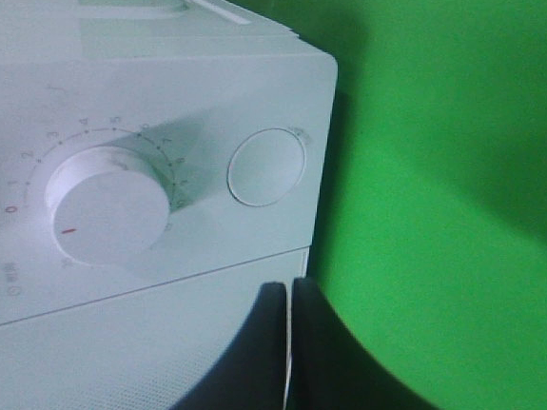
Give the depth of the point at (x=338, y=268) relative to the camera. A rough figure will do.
Maybe 23 cm.
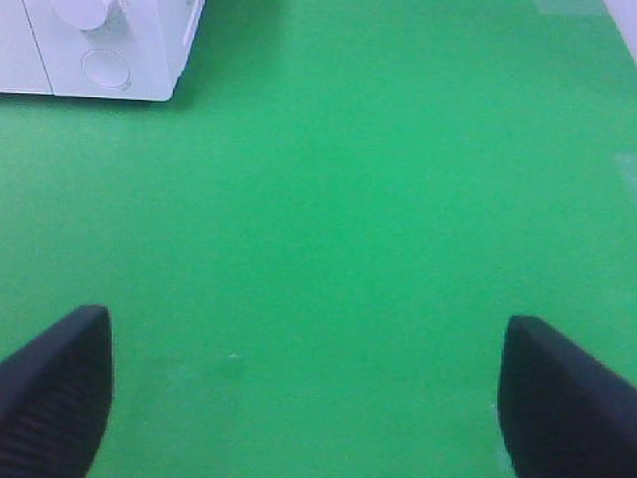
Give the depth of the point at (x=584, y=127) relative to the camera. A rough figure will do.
Maybe 54 cm.
